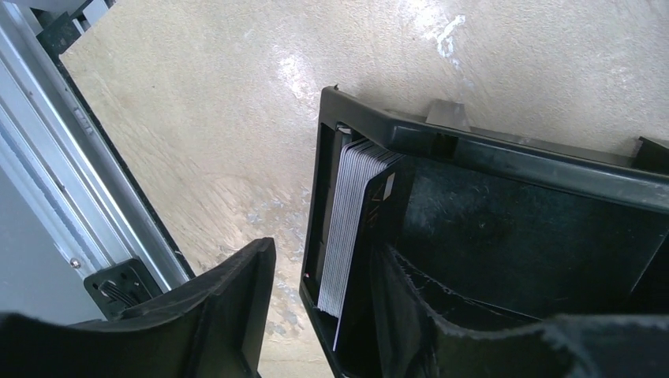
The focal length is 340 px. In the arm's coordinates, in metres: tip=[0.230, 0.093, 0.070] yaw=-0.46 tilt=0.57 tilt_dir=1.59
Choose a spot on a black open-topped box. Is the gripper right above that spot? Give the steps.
Black open-topped box: at (528, 244)
Where the gripper would land: (323, 244)
Gap right in the image ~ 0.098 m
Gap up in the image ~ -0.013 m
Image right, in the arm's axes = (cos(yaw), sin(yaw)) = (cos(-0.46), sin(-0.46)) = (0.896, -0.444)
Image up, in the arm's axes = (-sin(yaw), cos(yaw)) = (0.444, 0.896)
Move = gap right * image right + gap up * image up = 0.098 * (0.896, -0.444) + (-0.013) * (0.444, 0.896) = (0.082, -0.055) m
New position = tip + move = (0.230, 0.093) + (0.082, -0.055) = (0.312, 0.038) m
Length of the move = sqrt(0.082**2 + (-0.055)**2) = 0.099 m
Lined up (within 0.02 m)? 0.099 >= 0.02, so no
